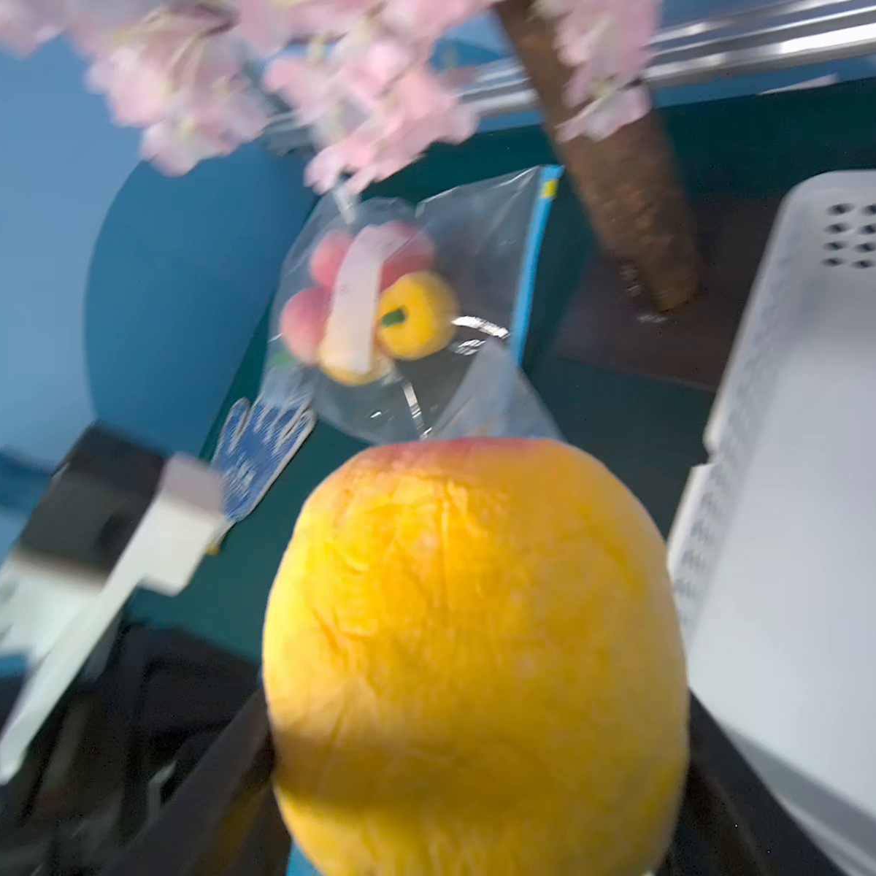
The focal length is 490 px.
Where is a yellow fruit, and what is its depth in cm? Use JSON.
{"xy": [474, 655], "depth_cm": 6.4}
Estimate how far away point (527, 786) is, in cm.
6.1
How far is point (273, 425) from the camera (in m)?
0.595
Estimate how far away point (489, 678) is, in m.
0.063
